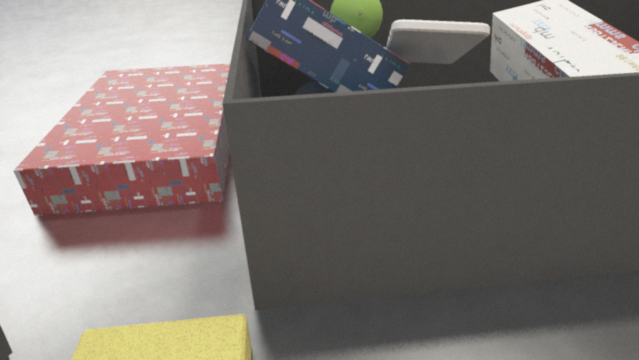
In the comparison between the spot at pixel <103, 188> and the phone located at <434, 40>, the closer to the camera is the phone located at <434, 40>.
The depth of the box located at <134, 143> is 18.1 inches.
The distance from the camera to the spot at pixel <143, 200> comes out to 17.8 inches.
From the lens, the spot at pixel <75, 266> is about 15.2 inches away.
